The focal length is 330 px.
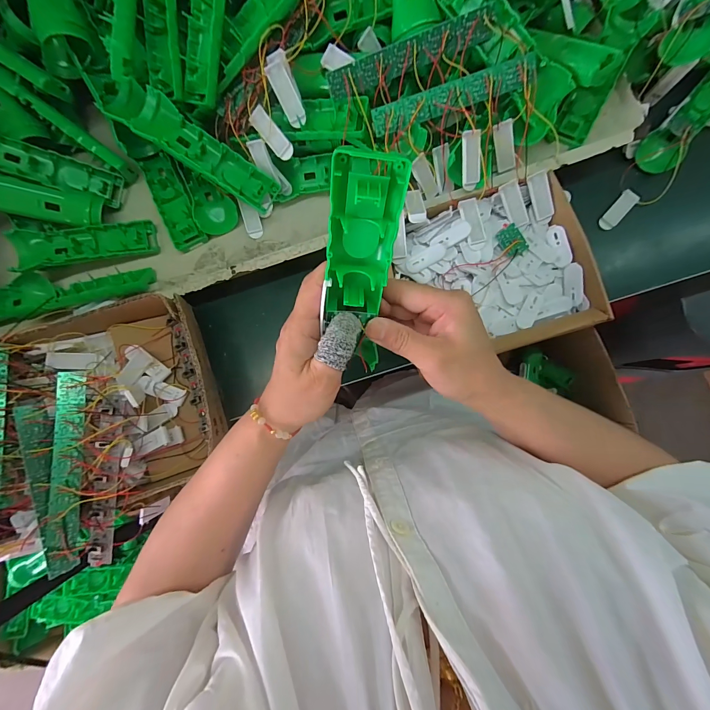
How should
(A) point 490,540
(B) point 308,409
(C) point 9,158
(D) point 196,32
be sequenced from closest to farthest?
(A) point 490,540, (B) point 308,409, (D) point 196,32, (C) point 9,158

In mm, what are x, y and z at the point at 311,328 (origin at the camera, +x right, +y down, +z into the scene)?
(-30, -18, 226)

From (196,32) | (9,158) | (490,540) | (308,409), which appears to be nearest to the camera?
(490,540)

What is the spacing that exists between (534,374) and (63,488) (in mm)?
815

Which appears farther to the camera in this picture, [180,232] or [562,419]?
[180,232]

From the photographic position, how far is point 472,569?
7.23 inches

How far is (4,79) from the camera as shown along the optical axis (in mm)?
349

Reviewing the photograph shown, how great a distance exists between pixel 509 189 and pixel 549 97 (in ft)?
0.302

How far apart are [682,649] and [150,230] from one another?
55.2 centimetres

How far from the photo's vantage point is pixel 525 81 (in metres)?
0.321

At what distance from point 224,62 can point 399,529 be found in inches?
17.97

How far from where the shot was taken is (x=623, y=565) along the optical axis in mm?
178

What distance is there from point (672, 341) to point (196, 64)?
83.6 centimetres

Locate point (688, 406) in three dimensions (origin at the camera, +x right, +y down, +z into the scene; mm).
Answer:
(997, 153, 982)

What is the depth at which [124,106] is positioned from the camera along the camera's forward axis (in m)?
0.366

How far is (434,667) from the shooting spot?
0.161m

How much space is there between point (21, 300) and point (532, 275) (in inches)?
24.34

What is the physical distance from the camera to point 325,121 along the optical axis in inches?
13.74

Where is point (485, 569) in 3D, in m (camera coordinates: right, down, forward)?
(0.071, 0.118, 0.180)

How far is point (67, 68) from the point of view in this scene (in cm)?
36.8

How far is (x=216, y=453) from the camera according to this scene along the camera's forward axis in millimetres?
256

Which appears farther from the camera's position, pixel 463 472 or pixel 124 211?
pixel 124 211

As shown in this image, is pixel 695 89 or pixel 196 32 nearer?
pixel 196 32
